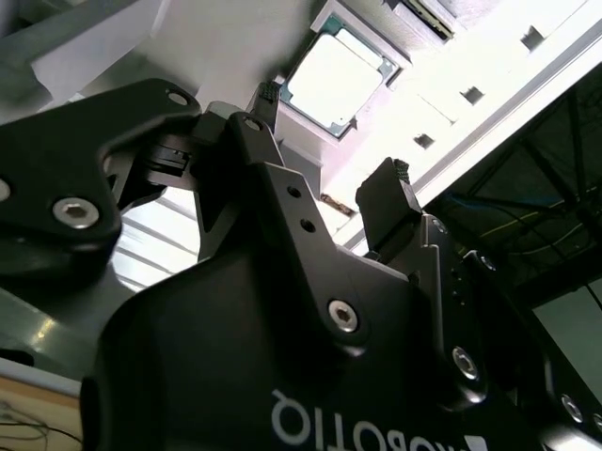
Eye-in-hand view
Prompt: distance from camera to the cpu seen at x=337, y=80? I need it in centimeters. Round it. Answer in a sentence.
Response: Looking through the camera, the cpu seen at x=337, y=80 is about 21 centimeters away.

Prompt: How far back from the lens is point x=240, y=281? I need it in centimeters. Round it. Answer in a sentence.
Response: The camera sees point x=240, y=281 at a depth of 7 centimeters.

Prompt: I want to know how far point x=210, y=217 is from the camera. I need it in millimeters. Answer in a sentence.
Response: Point x=210, y=217 appears at a camera distance of 112 millimeters.

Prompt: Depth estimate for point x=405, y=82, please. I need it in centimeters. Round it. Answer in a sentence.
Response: Measured from the camera, point x=405, y=82 is 22 centimeters away.

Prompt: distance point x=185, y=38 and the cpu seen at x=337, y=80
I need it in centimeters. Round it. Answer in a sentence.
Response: The 3D distance between point x=185, y=38 and the cpu seen at x=337, y=80 comes to 9 centimeters.

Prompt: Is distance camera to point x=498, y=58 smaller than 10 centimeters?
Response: Nope

